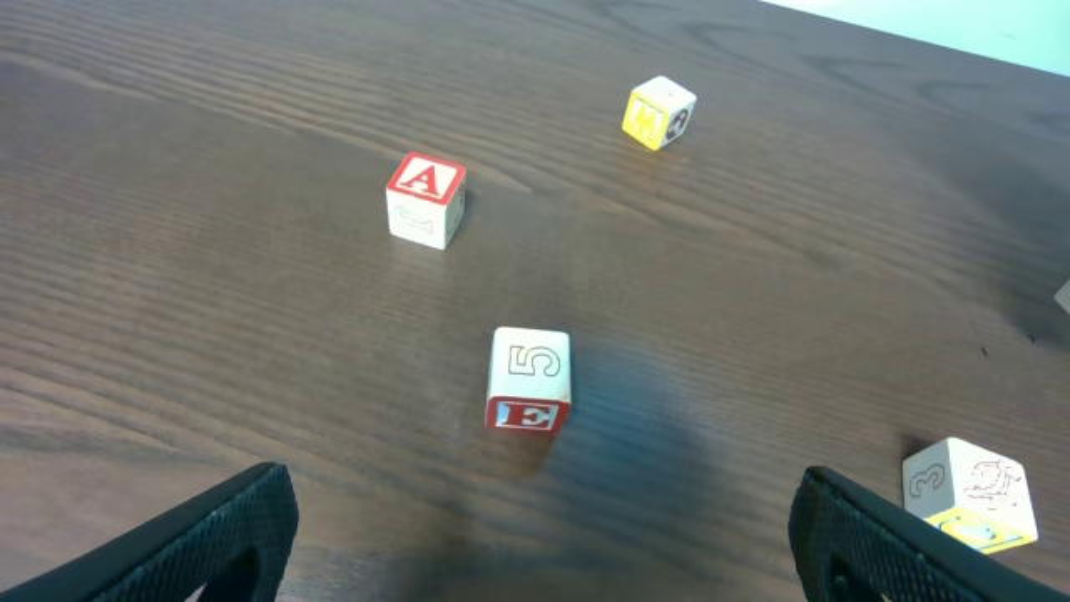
Before I do anything, I need to know how wide the cube @ column 529, row 387 is. Measure in m. Number only. -> 0.03
If you stretched a string from the cube @ column 529, row 387 straight to the block @ column 963, row 484, how long would it be (m)? Number only. -> 0.17
Camera distance of the cube @ column 529, row 387 (m)? Number only. -> 0.20
